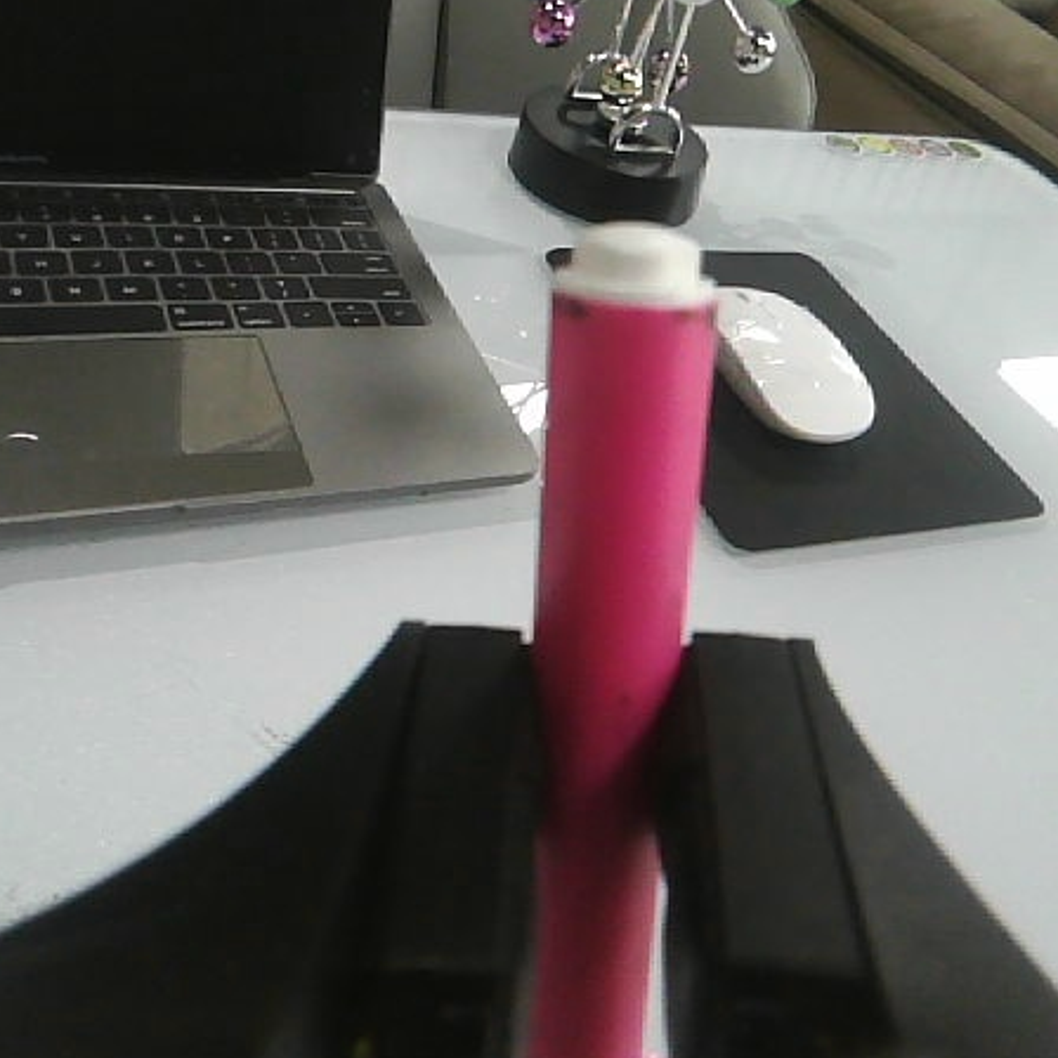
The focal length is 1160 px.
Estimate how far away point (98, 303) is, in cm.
42.7
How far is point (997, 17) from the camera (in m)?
1.397
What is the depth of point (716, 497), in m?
0.448
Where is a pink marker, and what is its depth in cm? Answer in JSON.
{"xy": [634, 301], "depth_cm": 9.1}
